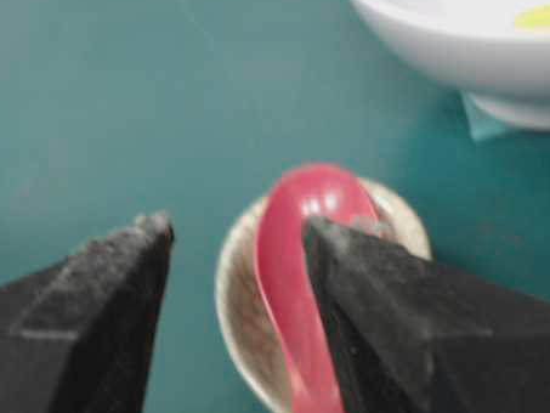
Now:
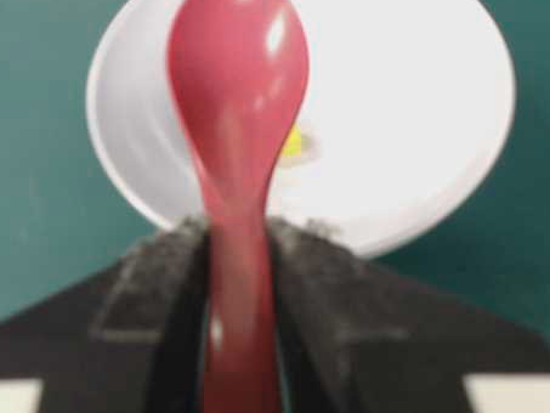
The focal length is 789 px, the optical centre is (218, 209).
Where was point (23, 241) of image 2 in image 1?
[263, 162]
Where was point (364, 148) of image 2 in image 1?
out of view
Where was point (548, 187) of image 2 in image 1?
out of view
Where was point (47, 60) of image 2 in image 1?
[287, 34]
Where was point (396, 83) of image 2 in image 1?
out of view
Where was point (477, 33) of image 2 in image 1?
out of view
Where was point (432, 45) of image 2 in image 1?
out of view
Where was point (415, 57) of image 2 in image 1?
out of view
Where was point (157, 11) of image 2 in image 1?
out of view
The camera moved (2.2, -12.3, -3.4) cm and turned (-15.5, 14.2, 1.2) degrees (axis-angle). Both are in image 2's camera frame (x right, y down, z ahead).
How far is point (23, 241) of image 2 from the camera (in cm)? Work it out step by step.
Match in image 1: (263, 162)
Lens distortion: small
Without the rotation = (263, 162) rotated by (15.5, -14.2, -1.2) degrees = (58, -64)
Parallax in y = -64 - 241 = -305 px
Pixels from centre = -64 - 209 = -273 px
Depth = (focal length * move down - pixels from centre * move ahead) / parallax = (789 * (-12.3) - (-273) * (-3.4)) / (-305) = (-9704.7 - 928.2) / (-305) = -10632.9 / (-305) = 34.9 cm
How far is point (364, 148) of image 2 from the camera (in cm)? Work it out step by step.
Match in image 1: out of view, so can't triangulate
Estimated depth: about 34.8 cm
